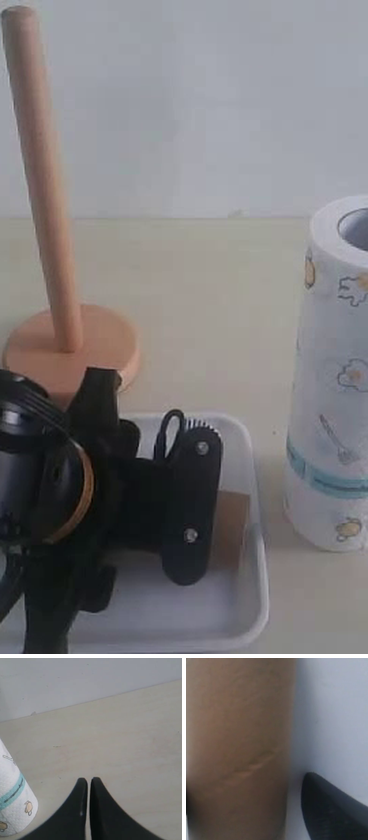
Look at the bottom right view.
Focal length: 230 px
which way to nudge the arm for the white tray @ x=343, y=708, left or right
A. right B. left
A
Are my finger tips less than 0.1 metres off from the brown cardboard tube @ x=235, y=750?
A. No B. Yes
B
